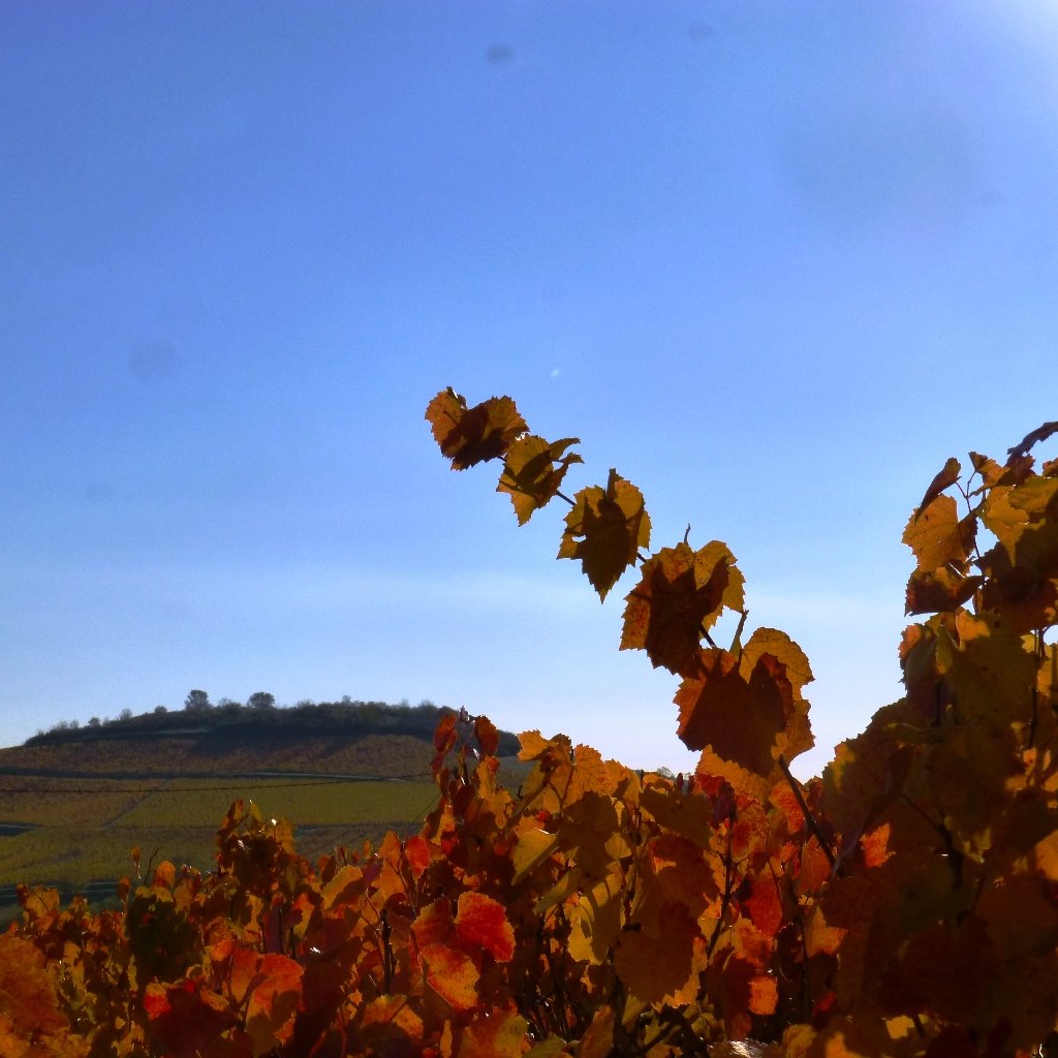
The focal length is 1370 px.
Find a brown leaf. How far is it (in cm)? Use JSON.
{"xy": [680, 604], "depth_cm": 111.8}
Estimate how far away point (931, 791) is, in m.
1.055
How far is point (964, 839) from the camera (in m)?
1.055
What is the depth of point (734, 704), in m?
1.111
